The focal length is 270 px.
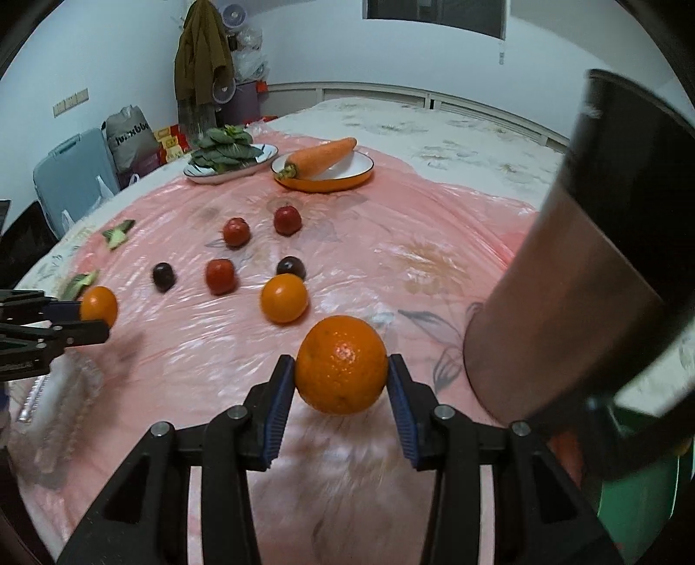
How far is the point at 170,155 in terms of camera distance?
4.414 ft

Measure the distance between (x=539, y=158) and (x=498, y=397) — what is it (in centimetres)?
95.0

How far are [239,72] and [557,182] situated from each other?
2173 millimetres

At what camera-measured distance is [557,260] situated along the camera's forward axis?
0.350ft

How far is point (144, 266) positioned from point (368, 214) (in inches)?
11.05

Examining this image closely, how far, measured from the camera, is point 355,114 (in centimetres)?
77.6

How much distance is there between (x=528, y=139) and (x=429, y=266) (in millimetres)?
1155

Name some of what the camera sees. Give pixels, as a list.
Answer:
- metal cylinder [577, 277]

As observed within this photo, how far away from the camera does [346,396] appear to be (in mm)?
100

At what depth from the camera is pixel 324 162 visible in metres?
0.387

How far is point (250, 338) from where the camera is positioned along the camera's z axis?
0.199m

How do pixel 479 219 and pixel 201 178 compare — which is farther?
pixel 201 178

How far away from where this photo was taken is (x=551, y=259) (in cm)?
11.2

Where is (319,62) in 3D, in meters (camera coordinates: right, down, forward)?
(-0.146, -1.648, 1.399)

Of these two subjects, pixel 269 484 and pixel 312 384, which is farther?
pixel 269 484

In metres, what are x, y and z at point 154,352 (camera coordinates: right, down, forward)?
(-0.158, 0.052, 0.184)

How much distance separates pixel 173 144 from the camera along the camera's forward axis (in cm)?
135.4

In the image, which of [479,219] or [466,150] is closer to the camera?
[479,219]
